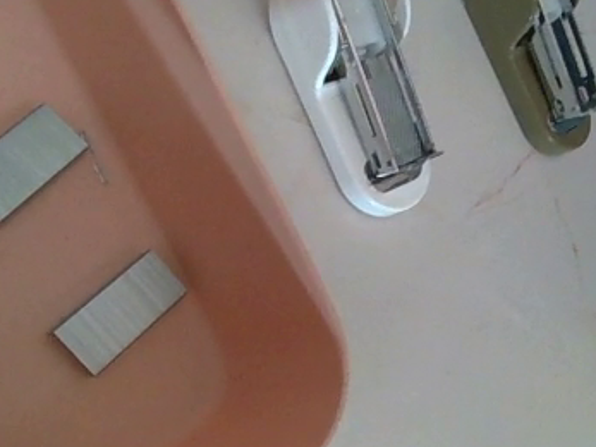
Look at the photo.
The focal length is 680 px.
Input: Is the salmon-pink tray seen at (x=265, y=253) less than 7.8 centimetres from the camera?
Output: Nope.
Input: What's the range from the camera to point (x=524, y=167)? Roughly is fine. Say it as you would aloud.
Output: Twenty-two centimetres.
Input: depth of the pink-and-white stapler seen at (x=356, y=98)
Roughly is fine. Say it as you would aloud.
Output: Seventeen centimetres.
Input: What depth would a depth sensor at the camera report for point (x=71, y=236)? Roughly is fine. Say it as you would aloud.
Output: Fifteen centimetres.
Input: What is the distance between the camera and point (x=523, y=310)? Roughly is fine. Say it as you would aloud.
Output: Twenty centimetres.
